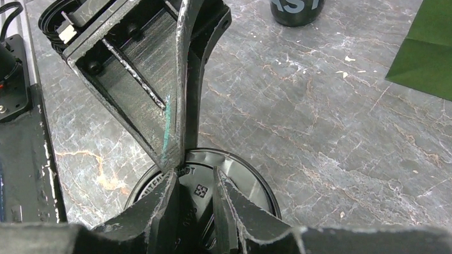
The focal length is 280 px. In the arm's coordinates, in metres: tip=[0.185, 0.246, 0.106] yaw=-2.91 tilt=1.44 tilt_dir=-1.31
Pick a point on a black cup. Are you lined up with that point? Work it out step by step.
Black cup: pixel (296, 4)
Spot straight below the gripper: (197, 180)
Error right in the picture ≈ 0.105 m
Error up in the picture ≈ 0.249 m
Picture right, in the arm's axes = (cos(yaw), sin(yaw)) = (cos(-2.91), sin(-2.91)) = (-0.973, -0.230)
Picture up, in the arm's axes = (-sin(yaw), cos(yaw)) = (0.230, -0.973)
Move = error right × picture right + error up × picture up = 0.105 × (-0.973, -0.230) + 0.249 × (0.230, -0.973) = (-0.045, -0.266) m
Target = tip + move = (0.185, 0.246) + (-0.045, -0.266) = (0.140, -0.020) m
Distance to move = √((-0.045)² + (-0.266)²) = 0.270 m
Lined up (within 0.02 m)? 0.270 ≥ 0.02, so no
